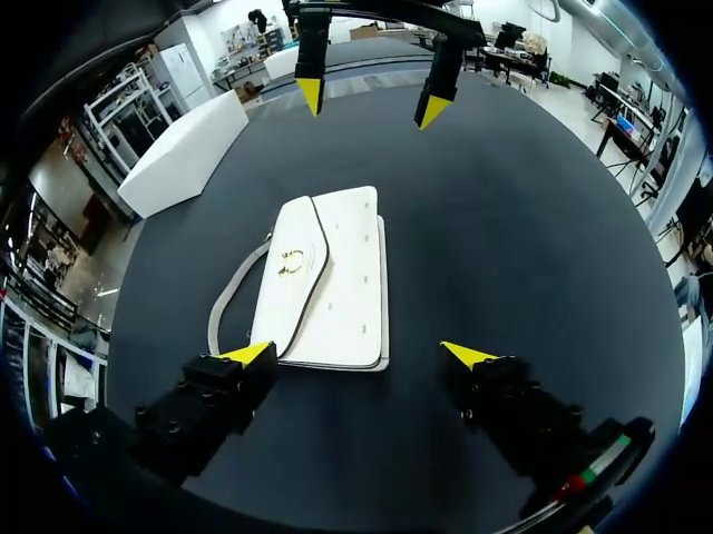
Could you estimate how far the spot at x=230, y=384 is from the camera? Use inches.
Approx. 2.5 inches
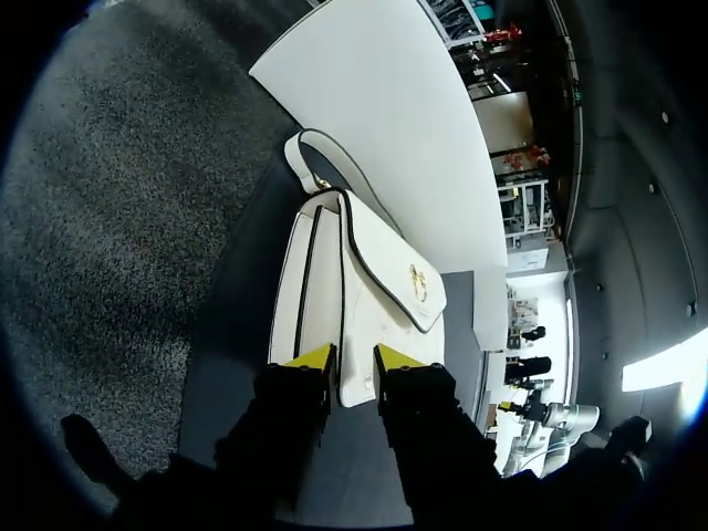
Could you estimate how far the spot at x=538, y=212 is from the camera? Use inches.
Approx. 118.6 inches
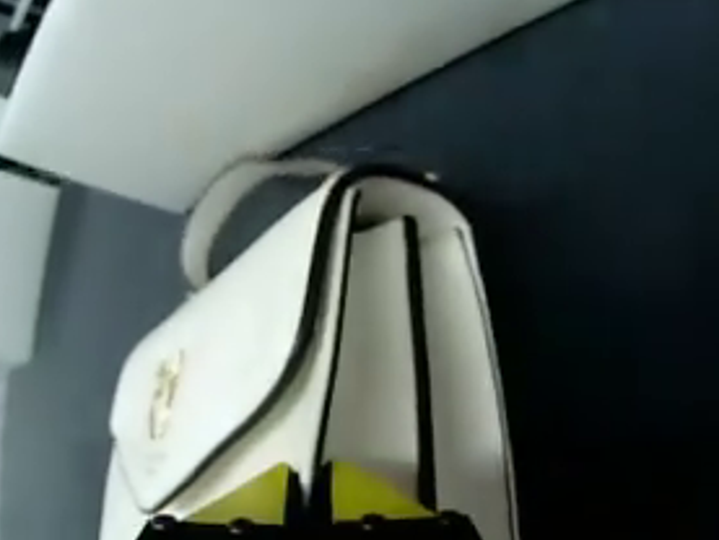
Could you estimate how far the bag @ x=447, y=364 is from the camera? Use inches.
Approx. 5.5 inches
